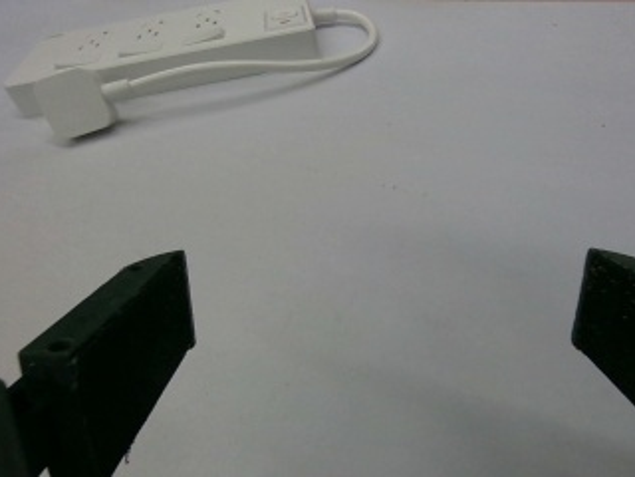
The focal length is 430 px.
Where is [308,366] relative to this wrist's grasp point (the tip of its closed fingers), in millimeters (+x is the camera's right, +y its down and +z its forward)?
(-19, 36, 33)

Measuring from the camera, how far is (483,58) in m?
0.27

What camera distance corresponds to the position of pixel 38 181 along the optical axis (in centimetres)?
25.4

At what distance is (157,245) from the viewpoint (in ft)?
0.66

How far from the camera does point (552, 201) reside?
0.578 ft

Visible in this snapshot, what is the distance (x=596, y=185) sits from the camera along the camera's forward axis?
17.8cm

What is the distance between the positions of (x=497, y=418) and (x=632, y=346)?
0.184 feet

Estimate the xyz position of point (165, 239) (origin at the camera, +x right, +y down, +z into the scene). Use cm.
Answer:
(-6.9, 0.0, 20.2)

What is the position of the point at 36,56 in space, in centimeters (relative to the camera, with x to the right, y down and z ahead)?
(-20.6, -13.4, 32.9)

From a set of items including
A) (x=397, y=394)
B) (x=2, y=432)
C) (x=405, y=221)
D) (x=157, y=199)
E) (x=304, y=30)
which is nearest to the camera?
(x=2, y=432)

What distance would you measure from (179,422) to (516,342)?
112 millimetres

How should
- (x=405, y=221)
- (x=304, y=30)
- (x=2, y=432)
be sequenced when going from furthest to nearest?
1. (x=304, y=30)
2. (x=405, y=221)
3. (x=2, y=432)

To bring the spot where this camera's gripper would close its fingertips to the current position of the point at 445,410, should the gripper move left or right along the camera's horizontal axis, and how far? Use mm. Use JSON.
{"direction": "right", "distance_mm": 22}

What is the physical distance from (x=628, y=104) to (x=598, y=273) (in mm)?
183

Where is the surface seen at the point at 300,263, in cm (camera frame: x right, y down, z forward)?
(-0.7, 1.0, 17.7)

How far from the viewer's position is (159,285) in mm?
83

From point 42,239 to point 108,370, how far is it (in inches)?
7.17

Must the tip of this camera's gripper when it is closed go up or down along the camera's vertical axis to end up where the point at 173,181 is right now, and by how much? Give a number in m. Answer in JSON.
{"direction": "up", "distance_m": 0.036}

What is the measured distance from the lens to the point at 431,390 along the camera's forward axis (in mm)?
132

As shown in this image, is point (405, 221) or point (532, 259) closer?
point (532, 259)

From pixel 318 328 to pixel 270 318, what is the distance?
1.9cm

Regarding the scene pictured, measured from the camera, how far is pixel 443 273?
161mm

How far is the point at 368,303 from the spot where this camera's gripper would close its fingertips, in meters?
0.05

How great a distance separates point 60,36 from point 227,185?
24.3cm

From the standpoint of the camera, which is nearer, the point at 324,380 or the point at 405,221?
the point at 324,380

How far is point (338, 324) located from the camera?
154mm
